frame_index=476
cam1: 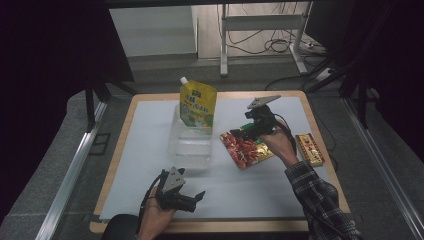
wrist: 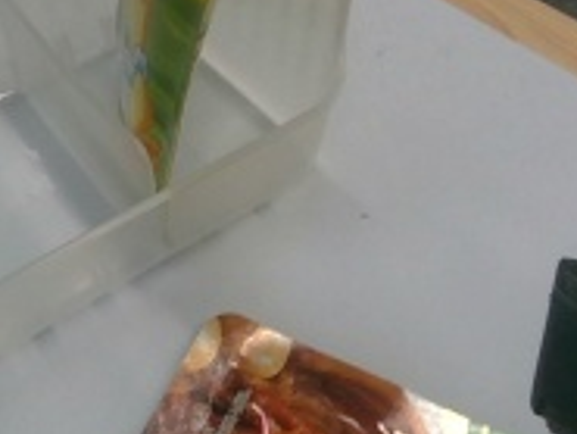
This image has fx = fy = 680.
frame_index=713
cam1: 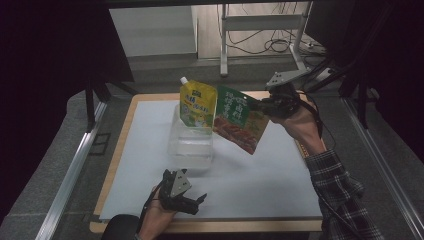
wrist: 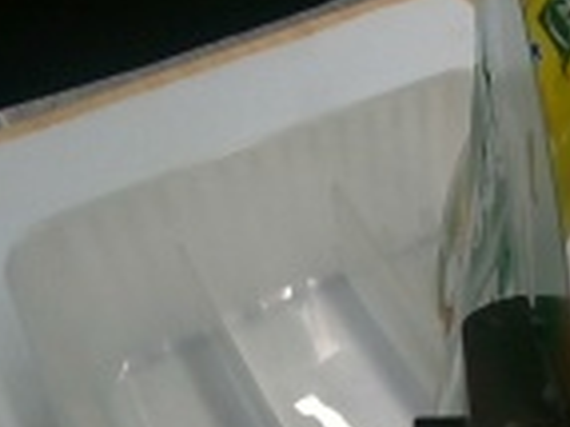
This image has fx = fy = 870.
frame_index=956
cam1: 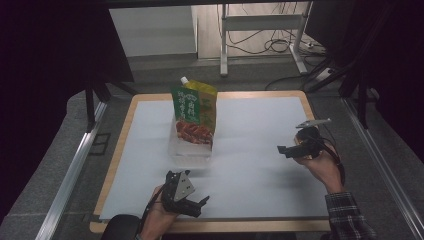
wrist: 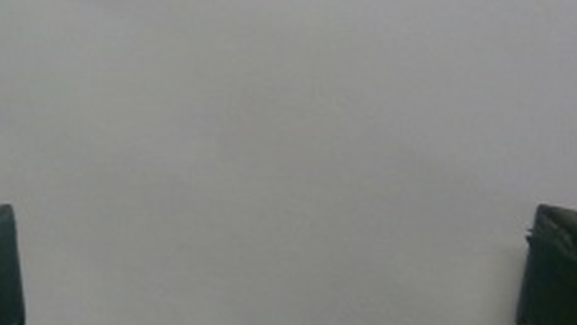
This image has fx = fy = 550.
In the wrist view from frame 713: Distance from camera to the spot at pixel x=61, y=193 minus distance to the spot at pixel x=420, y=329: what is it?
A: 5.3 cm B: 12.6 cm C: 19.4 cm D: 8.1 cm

B: 12.6 cm

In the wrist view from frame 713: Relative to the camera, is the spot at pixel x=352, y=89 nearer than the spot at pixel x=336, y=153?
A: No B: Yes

A: No

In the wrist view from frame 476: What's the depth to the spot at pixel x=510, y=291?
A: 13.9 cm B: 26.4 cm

B: 26.4 cm

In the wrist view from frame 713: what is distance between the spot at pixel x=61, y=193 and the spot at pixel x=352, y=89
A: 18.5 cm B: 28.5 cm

A: 18.5 cm

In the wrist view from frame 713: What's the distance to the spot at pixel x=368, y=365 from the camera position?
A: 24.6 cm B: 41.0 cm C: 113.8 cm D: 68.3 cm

B: 41.0 cm

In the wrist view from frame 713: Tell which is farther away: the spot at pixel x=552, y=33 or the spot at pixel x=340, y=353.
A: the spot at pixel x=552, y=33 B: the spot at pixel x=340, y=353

B: the spot at pixel x=340, y=353

